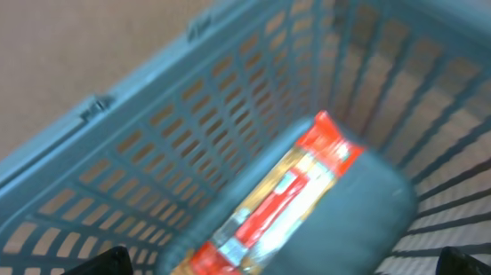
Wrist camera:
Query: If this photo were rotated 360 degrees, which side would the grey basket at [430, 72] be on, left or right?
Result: right
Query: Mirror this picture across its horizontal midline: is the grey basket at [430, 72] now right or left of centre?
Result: right
